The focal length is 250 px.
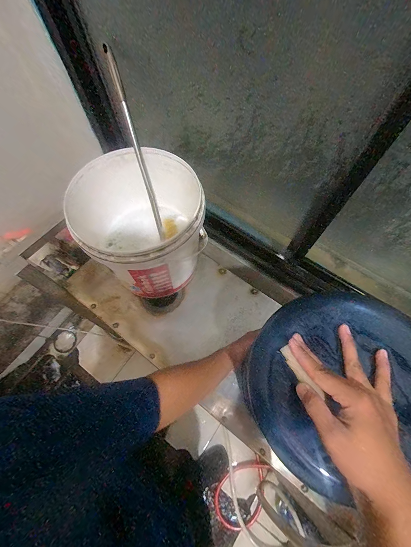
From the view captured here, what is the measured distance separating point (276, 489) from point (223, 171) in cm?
132.0

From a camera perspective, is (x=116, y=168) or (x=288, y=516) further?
(x=288, y=516)

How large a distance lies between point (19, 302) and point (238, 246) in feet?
3.162

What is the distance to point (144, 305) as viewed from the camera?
29.88 inches

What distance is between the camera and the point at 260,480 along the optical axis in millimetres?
1110

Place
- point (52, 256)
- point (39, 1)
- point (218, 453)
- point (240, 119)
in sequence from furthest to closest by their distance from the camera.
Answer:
1. point (218, 453)
2. point (52, 256)
3. point (39, 1)
4. point (240, 119)

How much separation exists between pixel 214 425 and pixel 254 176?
116.7 cm

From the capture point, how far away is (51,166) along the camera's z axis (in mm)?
890

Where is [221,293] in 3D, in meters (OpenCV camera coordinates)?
(0.051, 0.063, 0.775)

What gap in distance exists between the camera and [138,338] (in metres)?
0.718

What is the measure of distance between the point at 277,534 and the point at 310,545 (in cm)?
12.5

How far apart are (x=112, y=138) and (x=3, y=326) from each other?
2.918 feet

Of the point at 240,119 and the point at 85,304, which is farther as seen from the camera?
the point at 85,304

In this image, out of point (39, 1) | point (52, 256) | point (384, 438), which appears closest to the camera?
point (384, 438)

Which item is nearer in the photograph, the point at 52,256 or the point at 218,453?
the point at 52,256

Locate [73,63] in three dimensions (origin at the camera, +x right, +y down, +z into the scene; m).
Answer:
(-0.339, -0.540, 0.640)

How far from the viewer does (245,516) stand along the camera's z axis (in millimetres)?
1071

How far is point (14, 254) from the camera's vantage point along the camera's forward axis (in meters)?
0.926

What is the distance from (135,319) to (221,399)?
329 millimetres

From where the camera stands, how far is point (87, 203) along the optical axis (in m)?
0.647

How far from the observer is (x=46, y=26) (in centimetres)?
59.2

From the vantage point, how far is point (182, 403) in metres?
0.476

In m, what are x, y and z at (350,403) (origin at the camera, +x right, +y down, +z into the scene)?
(0.154, 0.138, 0.264)
